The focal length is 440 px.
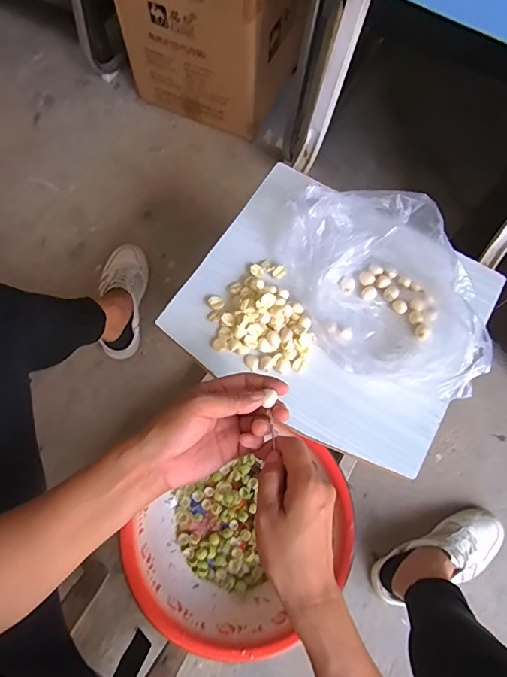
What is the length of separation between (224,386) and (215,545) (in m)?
0.456

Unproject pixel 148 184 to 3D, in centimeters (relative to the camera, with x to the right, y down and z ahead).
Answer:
(-24.1, -35.2, 100.6)

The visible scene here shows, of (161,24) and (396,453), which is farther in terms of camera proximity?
(161,24)

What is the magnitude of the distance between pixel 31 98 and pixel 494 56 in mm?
1028

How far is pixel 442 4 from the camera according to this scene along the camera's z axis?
441 mm

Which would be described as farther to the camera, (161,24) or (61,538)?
(161,24)

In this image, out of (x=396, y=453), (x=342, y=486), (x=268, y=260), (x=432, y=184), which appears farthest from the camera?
(x=432, y=184)

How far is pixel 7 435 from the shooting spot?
1.566ft

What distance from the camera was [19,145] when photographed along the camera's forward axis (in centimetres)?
103.9

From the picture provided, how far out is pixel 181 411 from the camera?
359mm

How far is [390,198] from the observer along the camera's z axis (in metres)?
0.477

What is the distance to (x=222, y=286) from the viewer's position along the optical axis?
53.2cm

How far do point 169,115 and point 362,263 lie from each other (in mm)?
773

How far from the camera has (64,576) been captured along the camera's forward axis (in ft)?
1.150

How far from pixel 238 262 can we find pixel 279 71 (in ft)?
2.325

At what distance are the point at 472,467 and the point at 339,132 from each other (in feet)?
2.649

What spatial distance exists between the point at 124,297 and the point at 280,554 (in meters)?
0.589

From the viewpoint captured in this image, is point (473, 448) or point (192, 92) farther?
point (192, 92)

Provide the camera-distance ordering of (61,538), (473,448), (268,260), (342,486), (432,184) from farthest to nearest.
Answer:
(432,184), (473,448), (342,486), (268,260), (61,538)

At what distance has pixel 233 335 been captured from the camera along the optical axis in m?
0.493

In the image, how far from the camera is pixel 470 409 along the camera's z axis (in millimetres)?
837

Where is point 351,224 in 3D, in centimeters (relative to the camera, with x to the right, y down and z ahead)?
(11.5, -13.3, 51.5)

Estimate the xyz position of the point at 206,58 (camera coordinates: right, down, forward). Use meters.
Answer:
(-0.095, -0.569, 0.894)
